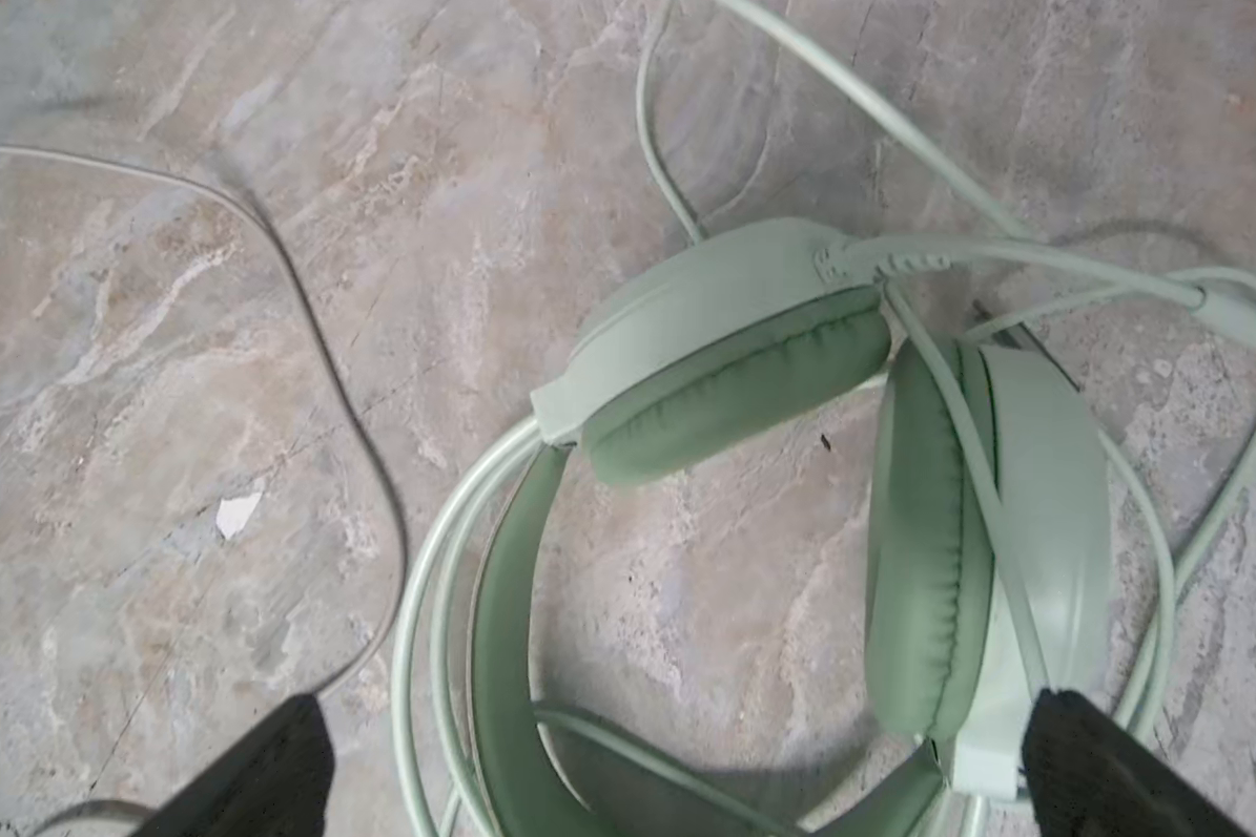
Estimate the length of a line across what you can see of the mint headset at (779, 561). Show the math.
Physical size: about 22.6 cm
Edges: (500, 438), (1151, 726)
Apparent size = sqrt((1151 - 500)^2 + (726 - 438)^2) = 712 px
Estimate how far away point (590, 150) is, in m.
0.313
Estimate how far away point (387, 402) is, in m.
0.296
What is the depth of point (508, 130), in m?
0.321
